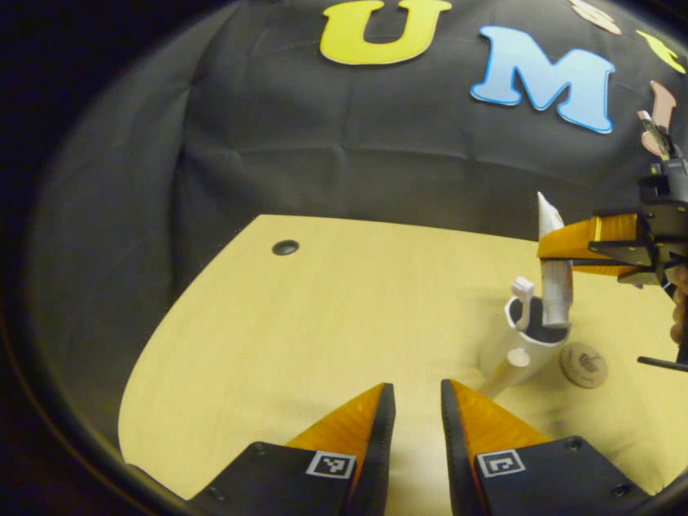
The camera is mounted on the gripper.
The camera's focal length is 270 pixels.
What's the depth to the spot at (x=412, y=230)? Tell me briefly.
Close to 61.4 cm.
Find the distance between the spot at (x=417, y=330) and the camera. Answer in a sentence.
I'd estimate 34.2 cm.
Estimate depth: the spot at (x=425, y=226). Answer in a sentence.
The spot at (x=425, y=226) sits about 66.2 cm away.
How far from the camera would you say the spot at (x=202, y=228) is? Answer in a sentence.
The spot at (x=202, y=228) sits about 84.1 cm away.
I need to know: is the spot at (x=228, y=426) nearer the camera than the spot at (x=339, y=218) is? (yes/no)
yes
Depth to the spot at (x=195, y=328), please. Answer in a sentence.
It's 36.0 cm away.
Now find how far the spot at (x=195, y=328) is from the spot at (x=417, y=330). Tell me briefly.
Close to 35.1 cm.
